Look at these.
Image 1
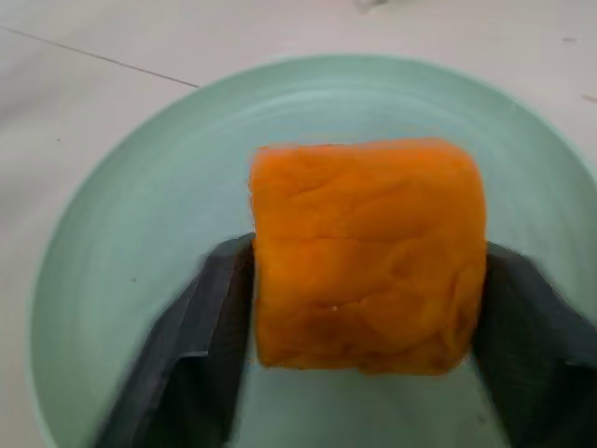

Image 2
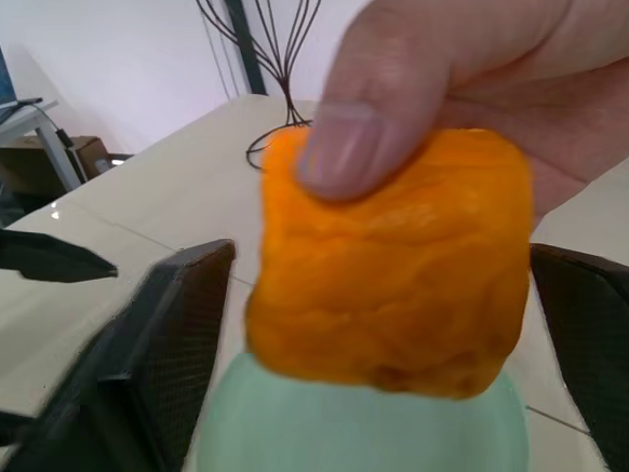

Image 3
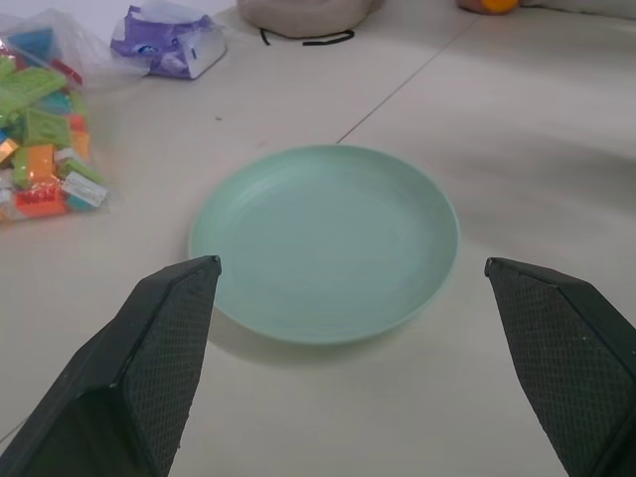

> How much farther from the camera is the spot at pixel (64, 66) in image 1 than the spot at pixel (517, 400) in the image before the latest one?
4.4 cm
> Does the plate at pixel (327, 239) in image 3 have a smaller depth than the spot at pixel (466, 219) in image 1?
Nope
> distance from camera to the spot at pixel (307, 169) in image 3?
35.1 cm
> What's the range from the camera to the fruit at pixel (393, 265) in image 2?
8.0 cm
